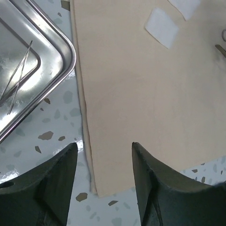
In this image, is the spot at (92, 59) over 20 cm away from the camera? Format: JSON
=> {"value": true}
Can you tell me whether the spot at (216, 130) or the metal tray @ (68, 66) is closer to the camera? Format: JSON
=> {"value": "metal tray @ (68, 66)"}
What's the 3D distance the spot at (1, 38) to the metal tray @ (68, 66) (cm)? Format: JSON
=> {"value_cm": 9.0}
